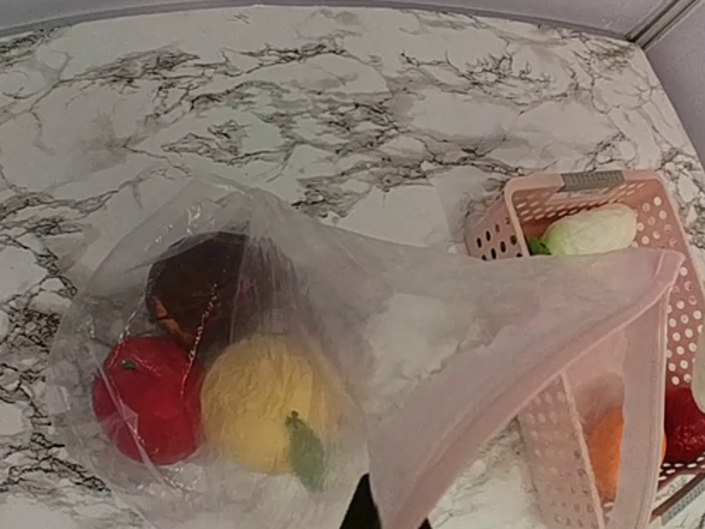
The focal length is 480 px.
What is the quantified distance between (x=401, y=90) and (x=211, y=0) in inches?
8.60

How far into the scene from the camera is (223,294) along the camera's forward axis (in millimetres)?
321

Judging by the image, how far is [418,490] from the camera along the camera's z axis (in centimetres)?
8.0

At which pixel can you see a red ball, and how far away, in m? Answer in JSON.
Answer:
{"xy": [143, 399], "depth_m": 0.277}

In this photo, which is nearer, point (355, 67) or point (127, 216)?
point (127, 216)

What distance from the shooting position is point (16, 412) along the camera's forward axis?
10.45 inches

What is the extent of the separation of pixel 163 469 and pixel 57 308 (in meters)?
0.134

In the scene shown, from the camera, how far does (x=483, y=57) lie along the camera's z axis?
1.597 feet

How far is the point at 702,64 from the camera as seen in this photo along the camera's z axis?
0.546 meters

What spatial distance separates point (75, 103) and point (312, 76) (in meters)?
0.215

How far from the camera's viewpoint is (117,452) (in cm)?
27.9

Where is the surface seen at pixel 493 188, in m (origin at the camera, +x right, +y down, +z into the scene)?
(0.132, -0.071, 0.430)

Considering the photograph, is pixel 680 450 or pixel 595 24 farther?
pixel 595 24

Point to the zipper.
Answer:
(492,418)

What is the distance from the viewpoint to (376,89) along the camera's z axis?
0.428 m

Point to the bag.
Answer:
(345, 306)

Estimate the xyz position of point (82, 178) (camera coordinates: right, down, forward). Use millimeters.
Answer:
(-211, -65, 328)

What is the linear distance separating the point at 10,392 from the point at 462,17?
579 mm

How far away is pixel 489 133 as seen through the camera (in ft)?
1.477

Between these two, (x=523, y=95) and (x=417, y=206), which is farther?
(x=523, y=95)
